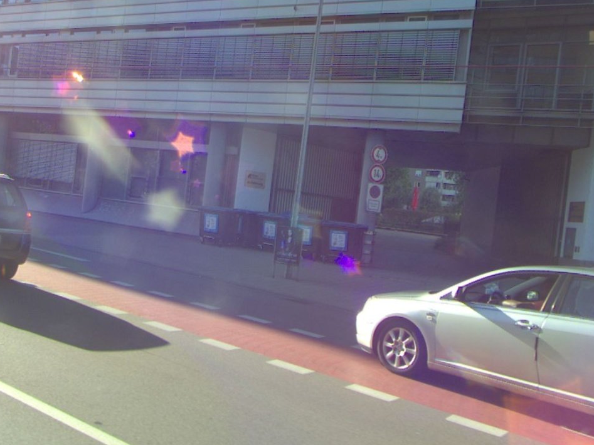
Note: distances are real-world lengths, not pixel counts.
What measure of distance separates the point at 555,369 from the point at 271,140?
18.9 m

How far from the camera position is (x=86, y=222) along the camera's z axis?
24.9m

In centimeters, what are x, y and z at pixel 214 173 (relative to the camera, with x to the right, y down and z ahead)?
(-310, -173, 2271)

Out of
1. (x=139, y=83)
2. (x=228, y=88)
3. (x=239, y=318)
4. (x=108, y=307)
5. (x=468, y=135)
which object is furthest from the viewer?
(x=139, y=83)

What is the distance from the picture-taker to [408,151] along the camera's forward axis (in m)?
25.2

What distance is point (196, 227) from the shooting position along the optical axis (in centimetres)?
2300

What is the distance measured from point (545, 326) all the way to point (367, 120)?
46.8 feet

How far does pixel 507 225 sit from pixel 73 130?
18.5m

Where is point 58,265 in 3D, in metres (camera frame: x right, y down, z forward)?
(-5.08, 0.88, 12.77)

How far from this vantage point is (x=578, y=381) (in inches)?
233

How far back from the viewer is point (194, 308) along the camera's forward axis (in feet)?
32.1

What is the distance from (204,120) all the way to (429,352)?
17001 millimetres

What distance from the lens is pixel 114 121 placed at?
25723mm

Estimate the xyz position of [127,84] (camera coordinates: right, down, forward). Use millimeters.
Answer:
(-6705, -5216, 23809)

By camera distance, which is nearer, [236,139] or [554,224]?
[554,224]

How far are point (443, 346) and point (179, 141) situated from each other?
1902 centimetres

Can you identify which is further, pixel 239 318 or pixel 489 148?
pixel 489 148

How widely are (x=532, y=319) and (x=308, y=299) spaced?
23.0 feet

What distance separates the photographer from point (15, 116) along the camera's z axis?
28.2 meters

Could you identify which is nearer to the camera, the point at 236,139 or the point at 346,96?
the point at 346,96

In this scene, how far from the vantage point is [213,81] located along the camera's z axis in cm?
2220

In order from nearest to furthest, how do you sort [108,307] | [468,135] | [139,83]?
[108,307] < [468,135] < [139,83]

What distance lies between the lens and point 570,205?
65.8 feet
